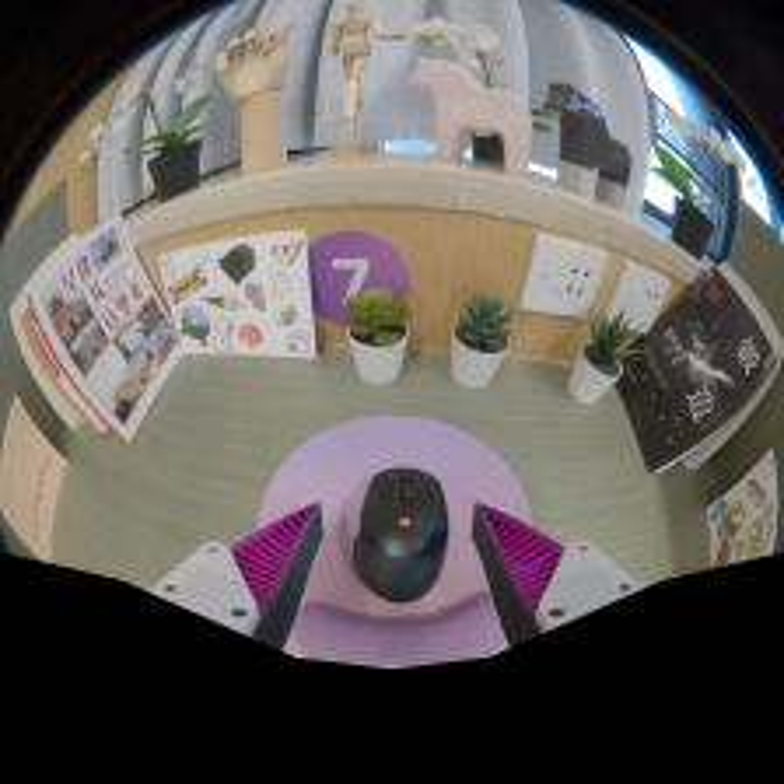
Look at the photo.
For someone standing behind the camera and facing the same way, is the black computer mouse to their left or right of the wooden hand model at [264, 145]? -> right
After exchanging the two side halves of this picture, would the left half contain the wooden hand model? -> no
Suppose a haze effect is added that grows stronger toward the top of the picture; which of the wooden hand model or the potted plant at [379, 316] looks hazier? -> the wooden hand model
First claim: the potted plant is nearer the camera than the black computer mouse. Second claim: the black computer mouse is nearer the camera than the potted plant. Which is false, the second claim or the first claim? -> the first claim
